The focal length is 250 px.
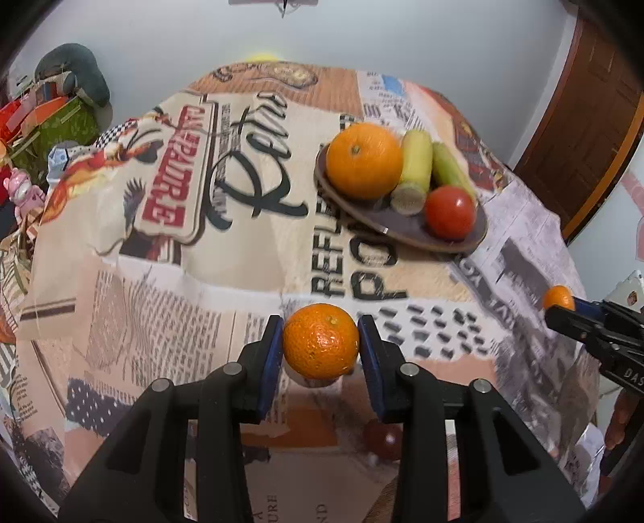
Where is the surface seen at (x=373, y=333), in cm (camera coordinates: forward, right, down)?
(10.1, 2.2, 3.1)

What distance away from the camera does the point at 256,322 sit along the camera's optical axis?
149mm

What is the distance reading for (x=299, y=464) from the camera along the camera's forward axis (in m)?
0.093

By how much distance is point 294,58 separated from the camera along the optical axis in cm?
92.0

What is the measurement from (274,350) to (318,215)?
13.7 cm

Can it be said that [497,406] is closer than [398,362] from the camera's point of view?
Yes

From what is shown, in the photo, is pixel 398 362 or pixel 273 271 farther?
pixel 273 271

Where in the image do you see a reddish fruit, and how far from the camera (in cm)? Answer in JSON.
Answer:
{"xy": [382, 439], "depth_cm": 9.8}

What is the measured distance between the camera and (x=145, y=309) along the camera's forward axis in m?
0.119

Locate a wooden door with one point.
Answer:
[588, 133]

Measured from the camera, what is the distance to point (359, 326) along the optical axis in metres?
0.112

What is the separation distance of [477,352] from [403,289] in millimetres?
76

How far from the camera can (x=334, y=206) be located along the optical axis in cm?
21.7

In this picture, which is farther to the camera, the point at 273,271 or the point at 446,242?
the point at 446,242

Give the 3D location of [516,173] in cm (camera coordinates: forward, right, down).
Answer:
(161.7, 174.1, -76.6)

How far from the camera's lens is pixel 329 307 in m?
0.112

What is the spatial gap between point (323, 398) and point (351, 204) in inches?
5.97

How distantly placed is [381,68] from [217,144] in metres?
1.252

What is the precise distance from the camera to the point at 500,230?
246mm

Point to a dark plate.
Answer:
(407,229)
